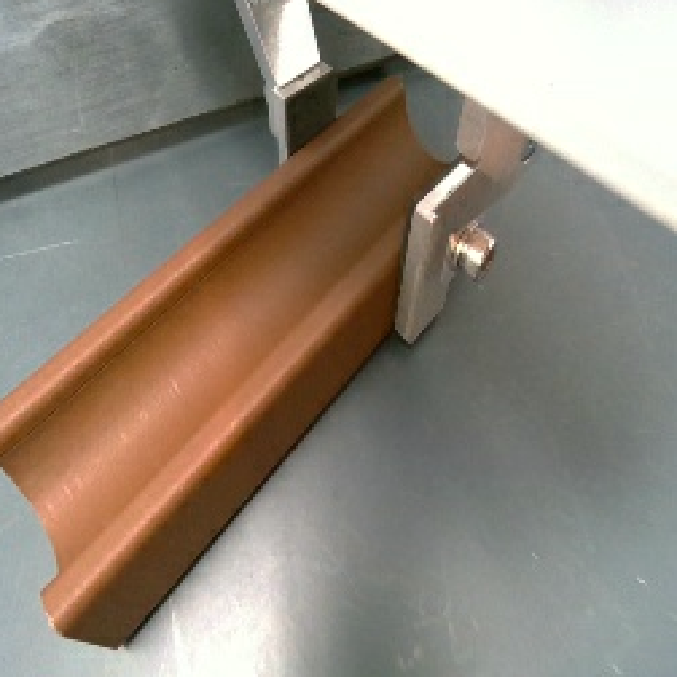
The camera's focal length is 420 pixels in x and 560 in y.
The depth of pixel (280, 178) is 14.5 cm.
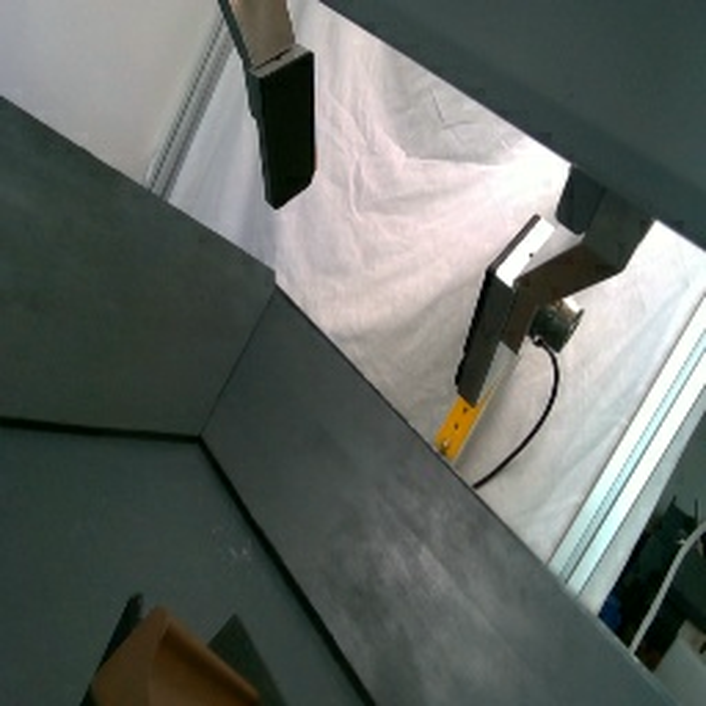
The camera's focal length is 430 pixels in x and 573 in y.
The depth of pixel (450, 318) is 60.7 cm.
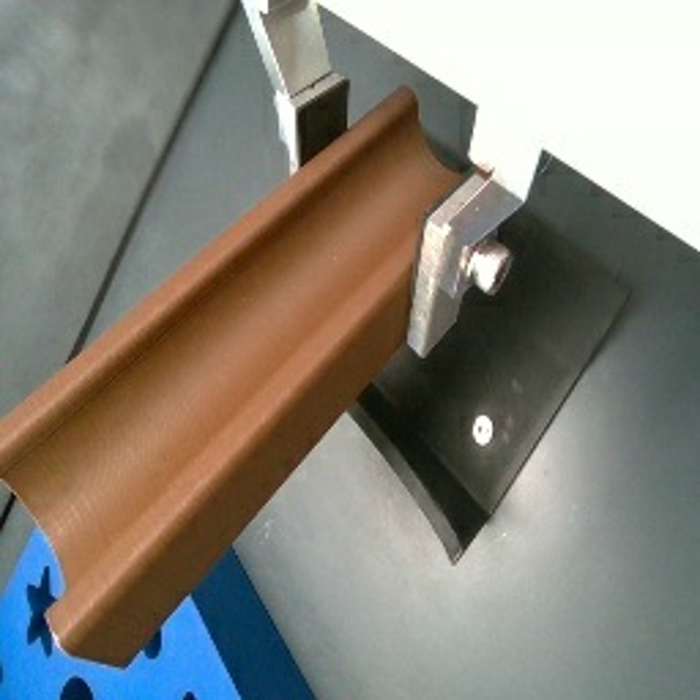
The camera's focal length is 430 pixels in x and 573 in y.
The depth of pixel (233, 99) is 33.8 cm.
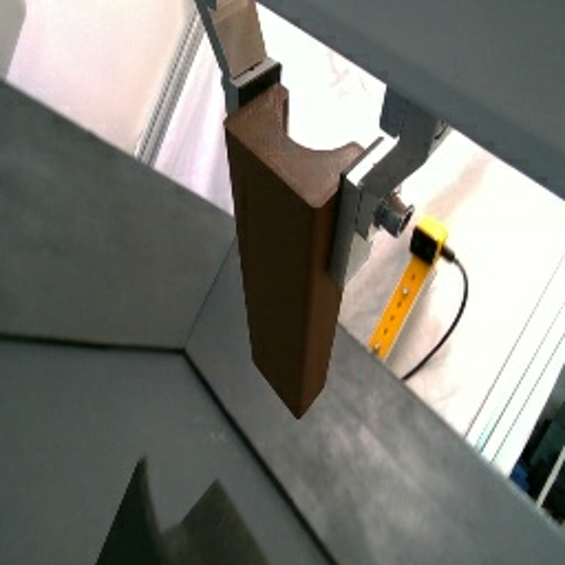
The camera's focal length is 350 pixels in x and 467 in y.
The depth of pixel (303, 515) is 39.5 cm.
